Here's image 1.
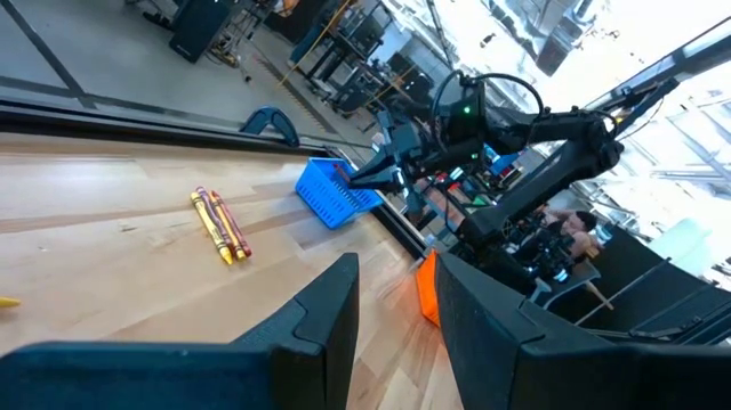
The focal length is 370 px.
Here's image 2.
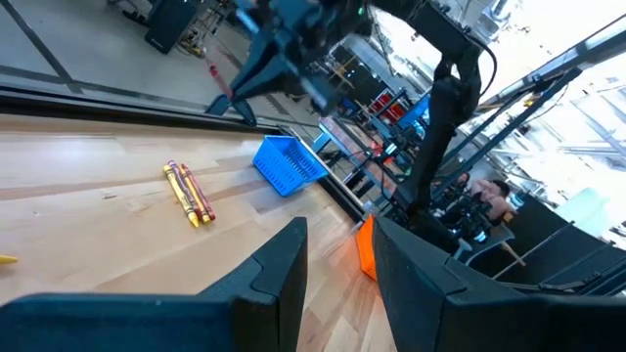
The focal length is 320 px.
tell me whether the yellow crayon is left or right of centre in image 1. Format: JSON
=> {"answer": "left"}
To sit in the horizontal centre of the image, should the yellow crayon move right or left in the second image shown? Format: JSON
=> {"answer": "right"}
